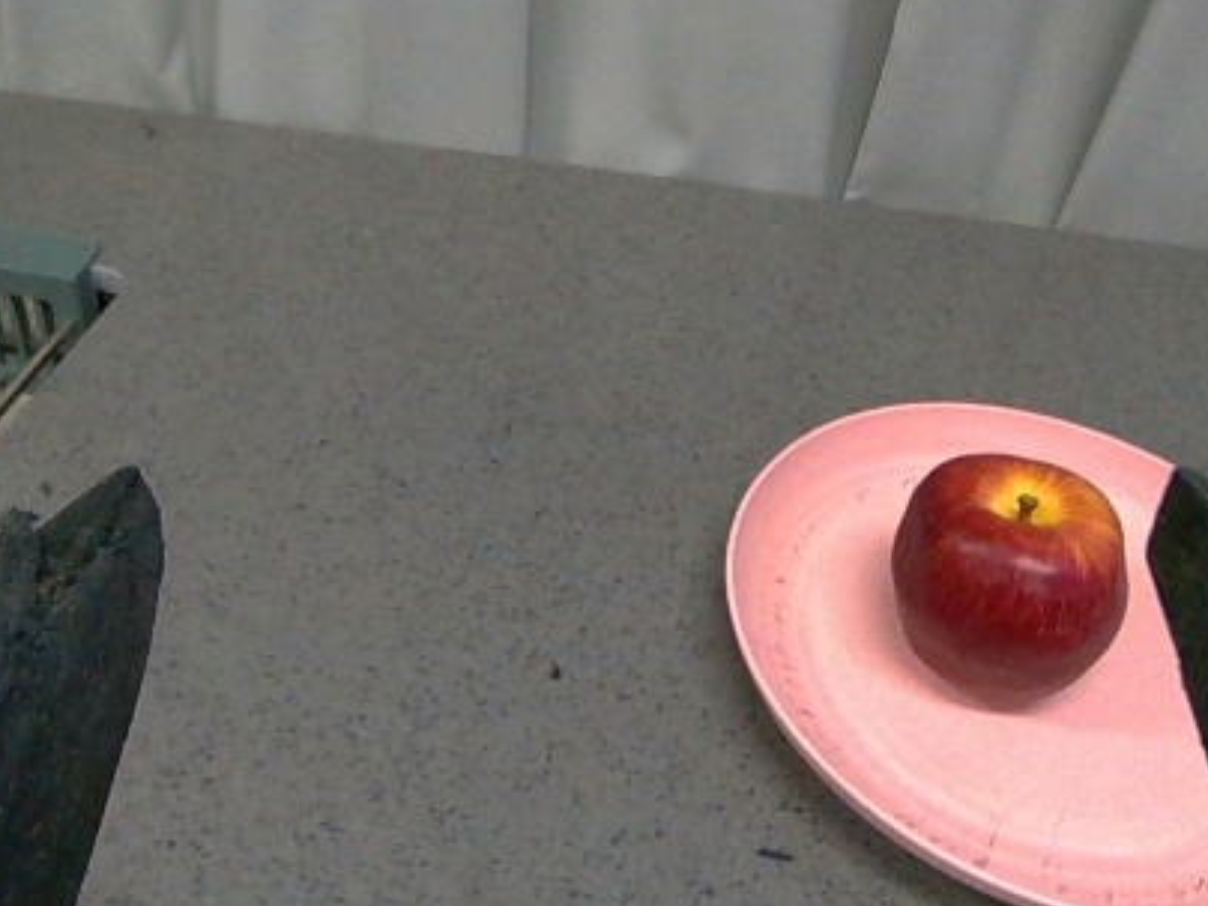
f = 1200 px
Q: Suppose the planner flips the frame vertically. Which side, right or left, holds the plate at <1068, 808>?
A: right
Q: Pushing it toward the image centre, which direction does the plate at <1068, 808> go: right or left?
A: left
